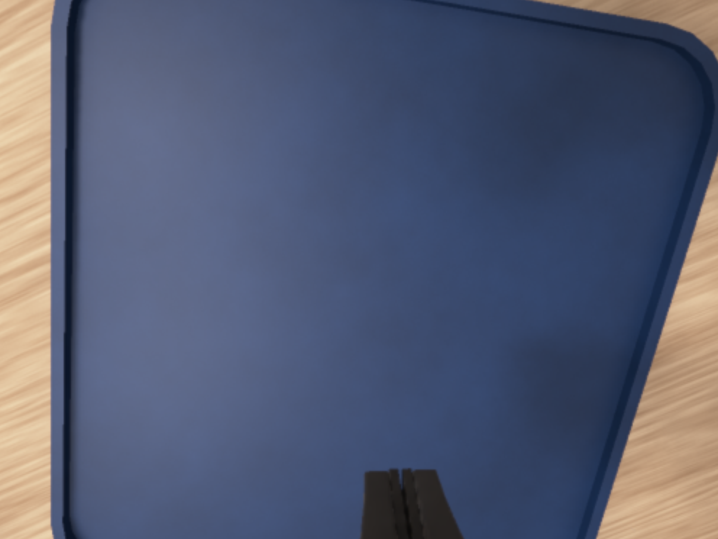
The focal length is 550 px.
Work out how far pixel (71, 384) is from the camera's viewpoint. I need it in cm. A rough figure will do. Spell it out.
twenty-six centimetres

What's the z-distance of the tray seen at (359, 260) from the camera (cm)? A rough figure will do. Spell it out.
twenty-five centimetres

What's the distance from my viewpoint to pixel (62, 399) (cm)? A rough figure will do. Spell it out.
twenty-five centimetres

